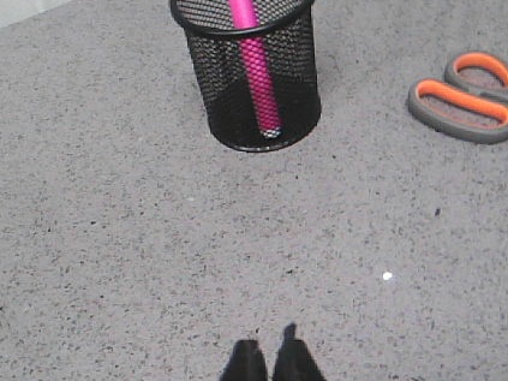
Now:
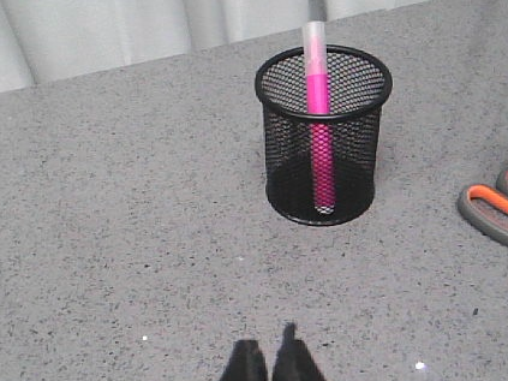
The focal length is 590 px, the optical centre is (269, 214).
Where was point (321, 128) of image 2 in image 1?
[249, 43]
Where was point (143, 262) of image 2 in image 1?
[88, 219]
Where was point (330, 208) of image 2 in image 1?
[276, 130]
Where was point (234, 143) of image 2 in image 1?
[167, 78]
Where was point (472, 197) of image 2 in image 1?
[421, 95]
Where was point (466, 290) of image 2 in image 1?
[426, 191]
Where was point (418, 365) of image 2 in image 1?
[386, 276]
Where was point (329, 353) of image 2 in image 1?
[295, 280]
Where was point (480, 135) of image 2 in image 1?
[424, 28]
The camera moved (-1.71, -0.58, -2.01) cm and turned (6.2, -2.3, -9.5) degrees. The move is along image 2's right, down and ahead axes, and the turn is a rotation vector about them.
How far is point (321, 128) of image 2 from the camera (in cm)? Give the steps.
Same point in image 1: (249, 43)
Lens distortion: small
Corrected for the turn = (249, 43) rotated by (-6.2, 2.3, 9.5) degrees = (295, 111)
Parallax in x = 295 - 321 = -26 px
Pixels from centre = 295 - 269 = 26 px
Depth = (focal length * move right - pixels from centre * move ahead) / parallax = (590 * (-1.71) - 26 * (-2.01)) / (-26) = (-1008.9 - (-52.26)) / (-26) = -956.64 / (-26) = 36.8 cm
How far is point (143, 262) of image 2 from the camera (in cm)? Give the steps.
Same point in image 1: (88, 219)
Lens distortion: small
Corrected for the turn = (88, 219) rotated by (-6.2, 2.3, 9.5) degrees = (109, 255)
Parallax in x = 109 - 143 = -34 px
Pixels from centre = 109 - 269 = -160 px
Depth = (focal length * move right - pixels from centre * move ahead) / parallax = (590 * (-1.71) - (-160) * (-2.01)) / (-34) = (-1008.9 - 321.6) / (-34) = -1330.5 / (-34) = 39.1 cm
